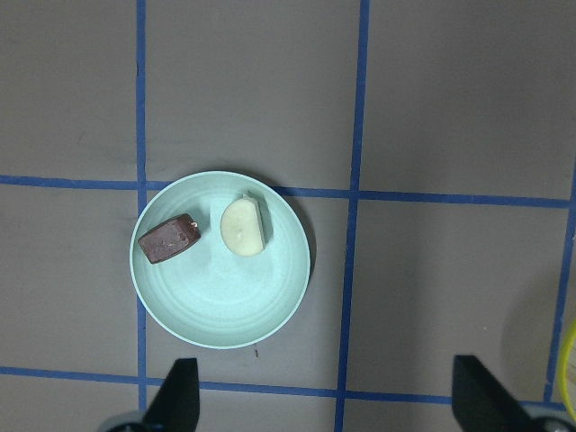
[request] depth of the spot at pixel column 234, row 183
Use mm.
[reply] 457 millimetres.
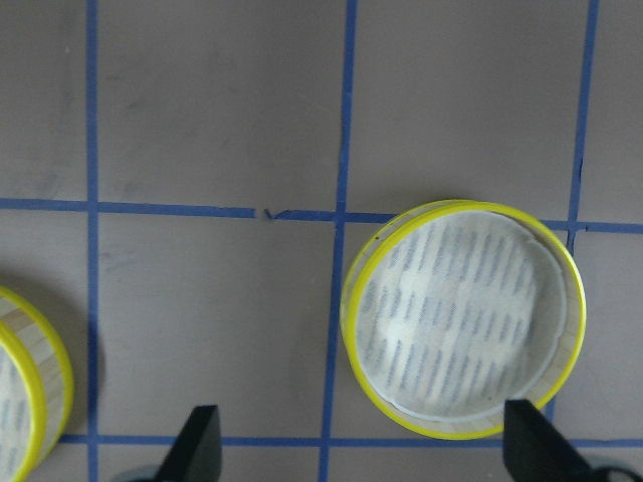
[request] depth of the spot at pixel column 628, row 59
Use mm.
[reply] 457 millimetres.
